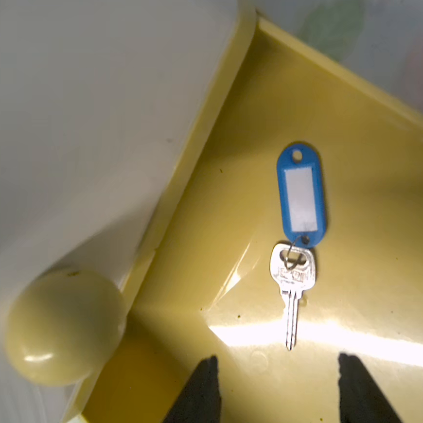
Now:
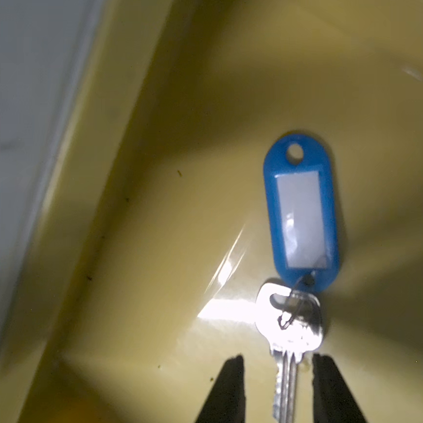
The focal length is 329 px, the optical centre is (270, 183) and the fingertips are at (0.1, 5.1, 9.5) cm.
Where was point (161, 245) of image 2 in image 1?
[207, 221]
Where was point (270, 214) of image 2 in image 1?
[281, 196]
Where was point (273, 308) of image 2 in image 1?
[281, 261]
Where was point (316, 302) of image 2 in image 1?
[310, 255]
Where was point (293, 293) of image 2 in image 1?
[295, 249]
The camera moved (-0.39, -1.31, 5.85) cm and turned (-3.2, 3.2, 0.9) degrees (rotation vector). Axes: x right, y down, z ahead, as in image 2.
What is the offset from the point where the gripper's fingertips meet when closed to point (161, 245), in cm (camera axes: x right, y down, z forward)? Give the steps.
Match in image 1: (207, 221)
Lens distortion: small
Corrected for the turn = (207, 221) rotated by (3.2, -3.2, -0.9) degrees = (189, 204)
Disparity in y = 204 − 245 = -41 px
Pixels from centre = 204 − 183 = 21 px
Depth = (focal length × move down − pixels from centre × move ahead) / disparity = (329 × (-1.31) − 21 × 5.85) / (-41) = (-430.99 − 122.85) / (-41) = -553.84 / (-41) = 13.5 cm
Right of the camera = (x − centre x) × depth / focal length = (161 − 270) × 13.5 / 329 = -4.5 cm
Down from the camera = (y − centre y) × depth / focal length = (245 − 183) × 13.5 / 329 = 2.5 cm
Offset = (right, down, depth) − fingertips = (-4.5, 2.5, 13.5) − (0.1, 5.1, 9.5) = (-4.6, -2.6, 4.0) cm
If I closed now, would that point be between the fingertips? no
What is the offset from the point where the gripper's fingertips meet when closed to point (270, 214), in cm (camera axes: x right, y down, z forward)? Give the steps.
Match in image 1: (281, 196)
Lens distortion: small
Corrected for the turn = (281, 196) rotated by (3.2, -3.2, -0.9) degrees = (263, 178)
Disparity in y = 178 − 214 = -36 px
Pixels from centre = 178 − 183 = -5 px
Depth = (focal length × move down − pixels from centre × move ahead) / disparity = (329 × (-1.31) − (-5) × 5.85) / (-36) = (-430.99 − (-29.25)) / (-36) = -401.74 / (-36) = 11.2 cm
Right of the camera = (x − centre x) × depth / focal length = (270 − 270) × 11.2 / 329 = 0.0 cm
Down from the camera = (y − centre y) × depth / focal length = (214 − 183) × 11.2 / 329 = 1.1 cm
Offset = (right, down, depth) − fingertips = (0.0, 1.1, 11.2) − (0.1, 5.1, 9.5) = (-0.1, -4.0, 1.7) cm
If I closed now, would that point be between the fingertips? no
